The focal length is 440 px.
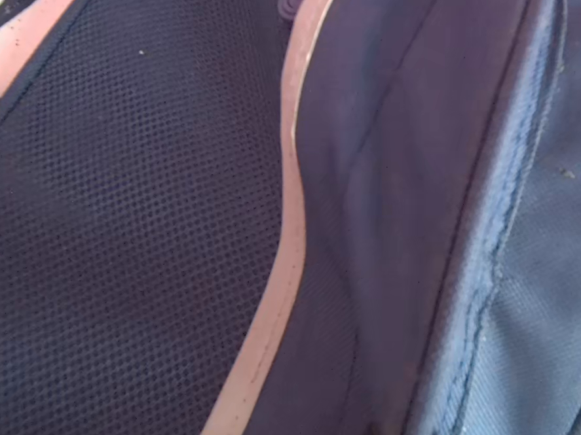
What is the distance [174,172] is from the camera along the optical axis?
146 millimetres

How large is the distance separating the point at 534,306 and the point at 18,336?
0.441 feet

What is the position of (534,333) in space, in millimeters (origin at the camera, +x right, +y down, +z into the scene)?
(59, 27, 97)

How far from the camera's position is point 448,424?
8.6 cm

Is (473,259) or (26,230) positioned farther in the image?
(26,230)

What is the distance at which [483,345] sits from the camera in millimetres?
95

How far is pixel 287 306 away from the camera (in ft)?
0.431

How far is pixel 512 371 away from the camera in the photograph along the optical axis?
0.319ft

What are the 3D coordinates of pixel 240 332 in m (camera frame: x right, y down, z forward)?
(-0.013, 0.030, 0.134)

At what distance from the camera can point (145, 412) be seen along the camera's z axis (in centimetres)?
13.3

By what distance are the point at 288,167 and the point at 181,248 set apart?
38 millimetres

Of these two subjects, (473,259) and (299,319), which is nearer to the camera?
(473,259)

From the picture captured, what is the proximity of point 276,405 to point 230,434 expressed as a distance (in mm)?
15

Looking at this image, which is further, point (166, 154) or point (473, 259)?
point (166, 154)

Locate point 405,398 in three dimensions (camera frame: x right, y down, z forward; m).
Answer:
(0.023, 0.034, 0.087)

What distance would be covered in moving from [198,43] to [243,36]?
0.049 feet

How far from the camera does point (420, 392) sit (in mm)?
85

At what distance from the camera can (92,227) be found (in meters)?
0.145

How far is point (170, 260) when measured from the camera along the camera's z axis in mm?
140

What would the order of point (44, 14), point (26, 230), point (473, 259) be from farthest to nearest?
point (44, 14) > point (26, 230) > point (473, 259)

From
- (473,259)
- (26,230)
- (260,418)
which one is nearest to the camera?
(473,259)

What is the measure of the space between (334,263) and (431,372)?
44mm

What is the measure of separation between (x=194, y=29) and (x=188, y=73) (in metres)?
0.016
